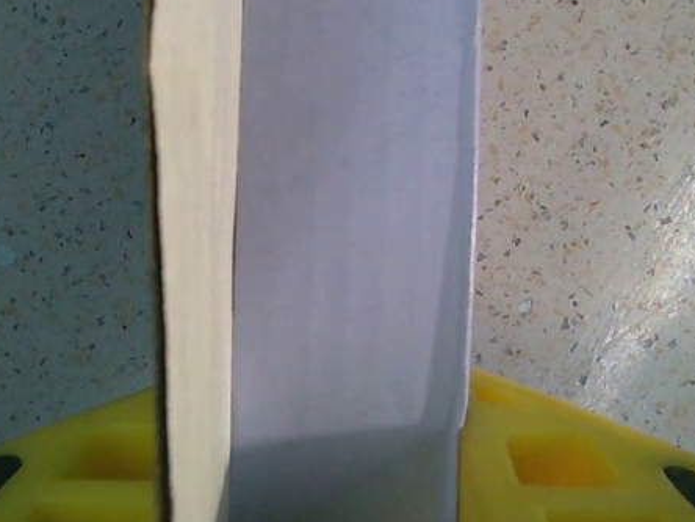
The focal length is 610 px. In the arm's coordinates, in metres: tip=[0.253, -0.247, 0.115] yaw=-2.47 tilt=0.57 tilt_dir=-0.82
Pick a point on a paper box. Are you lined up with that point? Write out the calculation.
Paper box: pixel (315, 25)
Spot straight below the gripper: (338, 398)
Error right in the image ≈ -0.001 m
Error up in the image ≈ 0.048 m
Image right, in the arm's axes = (cos(yaw), sin(yaw)) = (cos(-2.47), sin(-2.47)) = (-0.783, -0.622)
Image up, in the arm's axes = (-sin(yaw), cos(yaw)) = (0.622, -0.783)
Move = error right × image right + error up × image up = -0.001 × (-0.783, -0.622) + 0.048 × (0.622, -0.783) = (0.031, -0.037) m
Target = tip + move = (0.253, -0.247) + (0.031, -0.037) = (0.284, -0.284) m
Distance to move = √(0.031² + (-0.037)²) = 0.048 m
Lined up (within 0.02 m)? 0.048 ≥ 0.02, so no
